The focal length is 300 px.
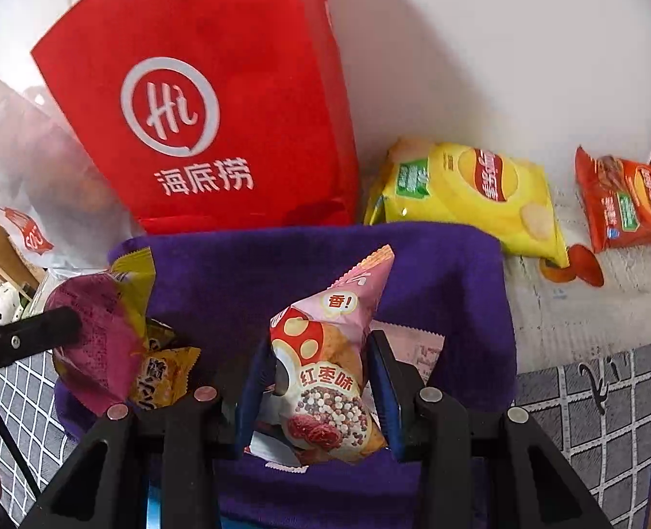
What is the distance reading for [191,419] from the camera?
64mm

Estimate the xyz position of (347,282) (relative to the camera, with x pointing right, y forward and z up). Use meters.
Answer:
(0.009, 0.123, -0.007)

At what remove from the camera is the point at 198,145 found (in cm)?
19.2

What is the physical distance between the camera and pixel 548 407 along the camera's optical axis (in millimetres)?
144

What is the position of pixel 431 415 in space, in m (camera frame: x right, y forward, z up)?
(0.029, 0.069, -0.041)

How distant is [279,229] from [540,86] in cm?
30.6

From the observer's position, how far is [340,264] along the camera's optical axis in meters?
0.238

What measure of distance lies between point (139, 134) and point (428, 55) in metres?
0.262

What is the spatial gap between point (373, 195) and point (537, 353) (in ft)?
0.612

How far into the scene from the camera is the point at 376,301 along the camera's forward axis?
0.121m

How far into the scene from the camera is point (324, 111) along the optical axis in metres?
0.160

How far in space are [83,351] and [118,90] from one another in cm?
17.8

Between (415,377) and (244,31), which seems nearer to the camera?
(415,377)

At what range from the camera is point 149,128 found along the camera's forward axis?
0.593 feet

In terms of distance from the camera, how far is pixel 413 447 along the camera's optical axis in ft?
0.210

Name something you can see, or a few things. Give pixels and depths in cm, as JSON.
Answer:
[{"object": "pale pink mushroom-print snack pouch", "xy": [337, 369], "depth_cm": 8.7}, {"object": "tall red paper carrier bag", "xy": [216, 127], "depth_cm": 17.7}, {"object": "purple cloth", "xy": [448, 281], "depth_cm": 20.2}]

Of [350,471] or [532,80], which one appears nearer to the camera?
[350,471]
